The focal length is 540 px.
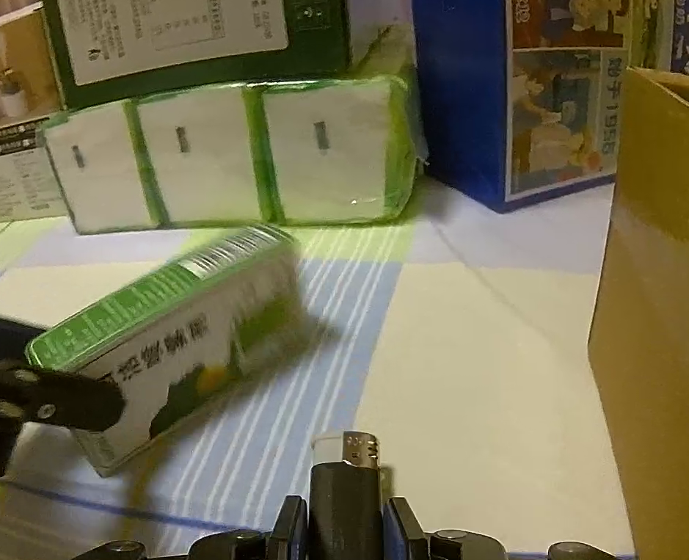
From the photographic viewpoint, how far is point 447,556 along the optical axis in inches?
3.66

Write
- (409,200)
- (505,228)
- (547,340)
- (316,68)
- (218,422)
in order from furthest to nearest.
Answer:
(409,200)
(505,228)
(316,68)
(547,340)
(218,422)

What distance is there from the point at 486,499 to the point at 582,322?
0.384 ft

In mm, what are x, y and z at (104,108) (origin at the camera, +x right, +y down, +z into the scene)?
(-159, -121, 335)

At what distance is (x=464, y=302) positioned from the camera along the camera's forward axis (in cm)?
27.6

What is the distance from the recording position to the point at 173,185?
36.0 cm

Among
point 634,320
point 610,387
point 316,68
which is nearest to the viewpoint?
point 634,320

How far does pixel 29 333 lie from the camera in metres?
0.184

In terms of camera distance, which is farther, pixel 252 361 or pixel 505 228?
pixel 505 228

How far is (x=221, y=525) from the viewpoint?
0.580 feet

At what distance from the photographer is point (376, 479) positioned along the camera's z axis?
151mm

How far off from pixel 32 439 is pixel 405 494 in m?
0.173

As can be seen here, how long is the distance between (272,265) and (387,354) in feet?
0.217

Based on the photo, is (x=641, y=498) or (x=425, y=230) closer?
(x=641, y=498)

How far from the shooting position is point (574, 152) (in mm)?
360

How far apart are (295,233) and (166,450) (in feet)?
0.591

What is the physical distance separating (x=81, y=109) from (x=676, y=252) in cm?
36.1

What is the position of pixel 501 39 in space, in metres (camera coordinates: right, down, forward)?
(0.091, -0.146, 0.297)

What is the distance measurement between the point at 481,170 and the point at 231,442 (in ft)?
0.797

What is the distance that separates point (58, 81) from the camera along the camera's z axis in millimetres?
369

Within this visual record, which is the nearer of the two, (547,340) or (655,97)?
(655,97)

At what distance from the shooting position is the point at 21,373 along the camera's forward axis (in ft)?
0.466

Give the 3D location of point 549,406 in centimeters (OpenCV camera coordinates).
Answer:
(8.4, 5.0, 21.0)
